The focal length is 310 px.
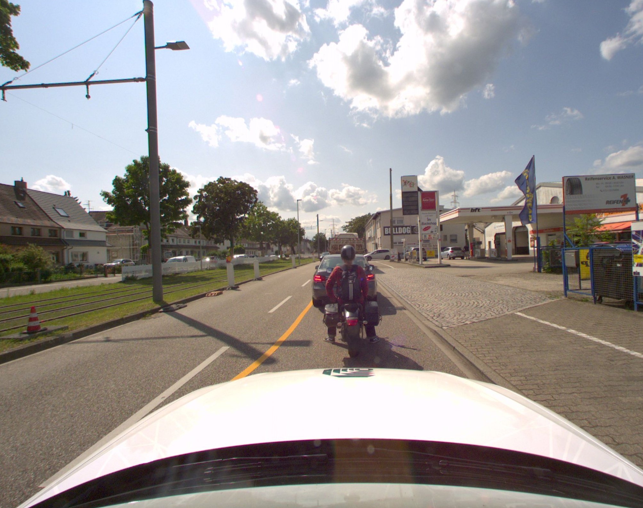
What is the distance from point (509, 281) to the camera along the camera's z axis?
11881mm

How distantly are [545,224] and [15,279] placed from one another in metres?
48.2

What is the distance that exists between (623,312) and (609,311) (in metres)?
0.21

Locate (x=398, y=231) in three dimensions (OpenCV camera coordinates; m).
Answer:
(12.44, -3.59, 48.88)

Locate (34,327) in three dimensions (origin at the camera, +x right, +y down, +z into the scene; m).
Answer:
(-6.89, 1.74, 8.02)

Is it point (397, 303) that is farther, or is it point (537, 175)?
point (537, 175)

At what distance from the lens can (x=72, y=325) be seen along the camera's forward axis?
7533 millimetres

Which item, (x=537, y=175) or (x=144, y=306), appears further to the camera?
(x=537, y=175)

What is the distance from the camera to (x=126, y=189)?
24898 mm

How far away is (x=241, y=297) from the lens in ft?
38.0

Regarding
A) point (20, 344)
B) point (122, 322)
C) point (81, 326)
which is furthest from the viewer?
point (122, 322)

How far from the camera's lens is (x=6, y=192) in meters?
36.8

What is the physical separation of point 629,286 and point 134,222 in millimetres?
27734

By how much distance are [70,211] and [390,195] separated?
137 feet

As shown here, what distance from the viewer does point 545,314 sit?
611 centimetres

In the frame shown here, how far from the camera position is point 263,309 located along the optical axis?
8687 millimetres

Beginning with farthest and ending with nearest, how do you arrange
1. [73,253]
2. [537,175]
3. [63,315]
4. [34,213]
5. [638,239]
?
[73,253] > [34,213] > [537,175] > [63,315] > [638,239]

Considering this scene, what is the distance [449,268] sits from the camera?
2094cm

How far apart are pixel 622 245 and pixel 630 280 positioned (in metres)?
0.95

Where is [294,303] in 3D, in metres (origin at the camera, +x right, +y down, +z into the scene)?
(-0.80, 1.48, 9.45)

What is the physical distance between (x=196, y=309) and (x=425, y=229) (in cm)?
2020

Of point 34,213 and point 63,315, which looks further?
point 34,213

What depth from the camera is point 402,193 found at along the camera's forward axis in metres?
25.2
